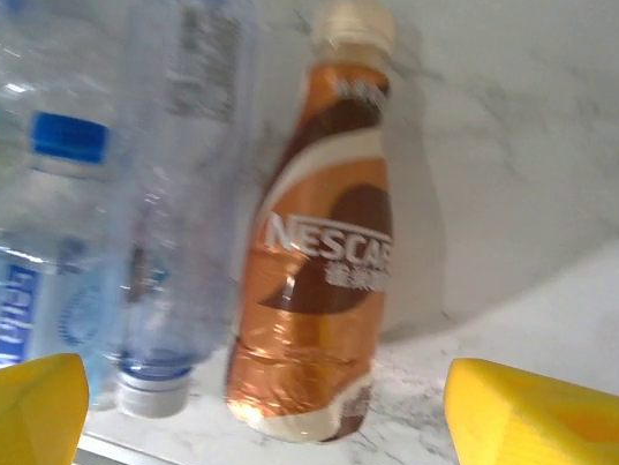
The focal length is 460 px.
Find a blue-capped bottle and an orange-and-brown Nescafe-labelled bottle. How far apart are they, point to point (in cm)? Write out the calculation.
Blue-capped bottle: at (37, 299), depth: about 18.7 cm
Orange-and-brown Nescafe-labelled bottle: at (314, 293), depth: about 15.2 cm
Offset across the image: about 11.1 cm
Depth offset = 18.7 - 15.2 = 3.5 cm
Straight-line distance = sqrt(offset across the image^2 + depth offset^2) = sqrt(11.1^2 + 3.5^2) = 11.6 cm
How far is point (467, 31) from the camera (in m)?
0.191
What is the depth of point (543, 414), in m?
0.067
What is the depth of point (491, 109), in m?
0.190
